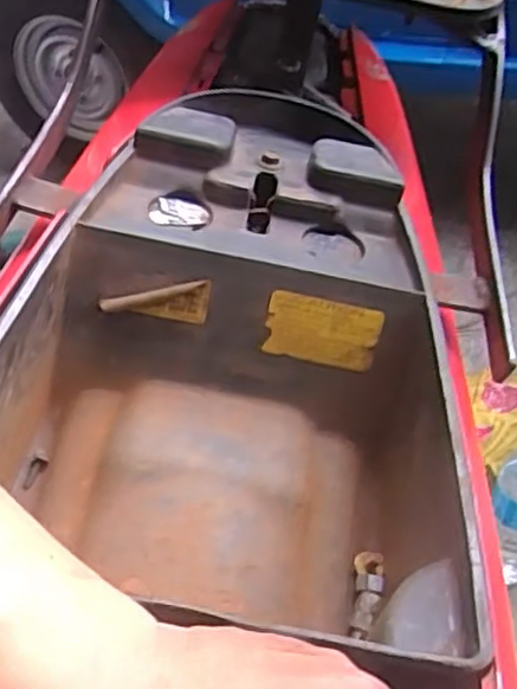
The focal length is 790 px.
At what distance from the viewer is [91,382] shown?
415 mm

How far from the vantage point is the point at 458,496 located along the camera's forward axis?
328mm

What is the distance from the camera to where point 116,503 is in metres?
0.36

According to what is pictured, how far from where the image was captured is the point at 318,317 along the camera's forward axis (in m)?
0.40

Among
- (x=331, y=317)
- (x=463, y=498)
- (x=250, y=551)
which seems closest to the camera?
(x=463, y=498)

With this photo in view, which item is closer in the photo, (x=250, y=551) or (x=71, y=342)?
(x=250, y=551)

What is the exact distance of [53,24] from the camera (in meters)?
1.59

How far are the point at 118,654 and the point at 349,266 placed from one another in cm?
23.8

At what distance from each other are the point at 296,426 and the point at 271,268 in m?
0.08

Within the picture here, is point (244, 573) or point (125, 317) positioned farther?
point (125, 317)

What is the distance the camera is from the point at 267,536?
1.207 feet

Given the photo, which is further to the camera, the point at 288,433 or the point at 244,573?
the point at 288,433

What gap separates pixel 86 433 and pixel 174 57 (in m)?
0.28

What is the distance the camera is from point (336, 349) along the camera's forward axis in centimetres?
40.0

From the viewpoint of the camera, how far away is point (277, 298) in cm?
39.3

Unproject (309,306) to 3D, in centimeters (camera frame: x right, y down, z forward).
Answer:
(2.5, -1.9, 39.4)

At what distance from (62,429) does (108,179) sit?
0.433ft

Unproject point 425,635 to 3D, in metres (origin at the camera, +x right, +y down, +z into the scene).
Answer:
(0.064, 0.112, 0.302)

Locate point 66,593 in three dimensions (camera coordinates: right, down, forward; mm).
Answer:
(-56, 73, 230)

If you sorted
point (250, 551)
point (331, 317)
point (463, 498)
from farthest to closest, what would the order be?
point (331, 317) → point (250, 551) → point (463, 498)

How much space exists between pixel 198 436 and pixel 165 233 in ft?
0.34

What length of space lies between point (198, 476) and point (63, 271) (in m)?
0.12

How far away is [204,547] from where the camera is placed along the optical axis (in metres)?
0.35
